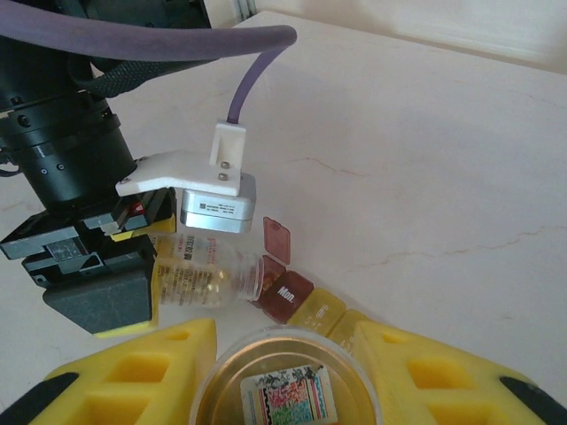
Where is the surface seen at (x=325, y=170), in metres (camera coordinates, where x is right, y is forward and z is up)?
(0.048, 0.382, 0.046)

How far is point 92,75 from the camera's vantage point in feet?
0.582

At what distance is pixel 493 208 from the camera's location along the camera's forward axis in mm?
312

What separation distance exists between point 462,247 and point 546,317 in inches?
2.94

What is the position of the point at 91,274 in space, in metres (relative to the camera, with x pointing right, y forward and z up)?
(-0.103, 0.187, -0.034)

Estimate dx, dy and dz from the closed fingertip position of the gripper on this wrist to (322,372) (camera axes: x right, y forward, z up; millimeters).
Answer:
(8, -19, -1)

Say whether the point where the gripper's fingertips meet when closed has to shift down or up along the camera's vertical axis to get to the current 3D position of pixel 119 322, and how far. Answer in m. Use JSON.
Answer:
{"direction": "down", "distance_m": 0.031}

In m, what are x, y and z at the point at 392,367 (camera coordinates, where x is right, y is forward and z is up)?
(0.022, 0.067, -0.030)

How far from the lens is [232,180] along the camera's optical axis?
0.200 m

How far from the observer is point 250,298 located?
10.52 inches

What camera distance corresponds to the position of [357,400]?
0.072 metres

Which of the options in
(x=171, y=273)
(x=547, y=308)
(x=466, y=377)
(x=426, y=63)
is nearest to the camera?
(x=466, y=377)

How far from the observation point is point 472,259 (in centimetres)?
28.4

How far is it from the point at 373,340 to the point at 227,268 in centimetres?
17.4

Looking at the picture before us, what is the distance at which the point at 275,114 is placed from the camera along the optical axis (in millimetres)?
470

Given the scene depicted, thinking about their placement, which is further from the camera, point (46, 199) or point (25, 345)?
point (25, 345)

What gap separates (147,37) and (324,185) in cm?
29.0

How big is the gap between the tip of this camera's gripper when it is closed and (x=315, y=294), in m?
0.172

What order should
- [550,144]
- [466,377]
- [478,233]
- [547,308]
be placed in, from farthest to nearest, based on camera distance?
[550,144] > [478,233] > [547,308] > [466,377]

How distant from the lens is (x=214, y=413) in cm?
7.3

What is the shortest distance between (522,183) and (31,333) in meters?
0.472

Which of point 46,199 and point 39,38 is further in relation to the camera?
point 46,199

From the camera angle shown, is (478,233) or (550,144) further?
(550,144)

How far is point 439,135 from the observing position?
1.272 feet

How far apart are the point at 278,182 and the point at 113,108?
1.152ft

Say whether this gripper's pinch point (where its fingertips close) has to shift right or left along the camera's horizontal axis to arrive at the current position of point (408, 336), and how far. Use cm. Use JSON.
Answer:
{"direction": "right", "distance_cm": 2.8}

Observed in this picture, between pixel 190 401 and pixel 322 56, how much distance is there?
57.0 cm
